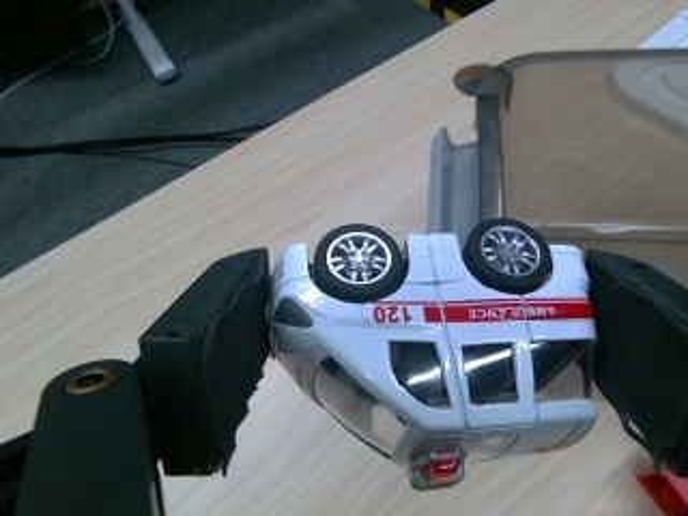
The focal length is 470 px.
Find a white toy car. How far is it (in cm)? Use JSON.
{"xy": [428, 336], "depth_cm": 8.5}
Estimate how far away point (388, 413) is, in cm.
8.1
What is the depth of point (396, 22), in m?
1.607
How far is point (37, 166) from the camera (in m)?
1.369
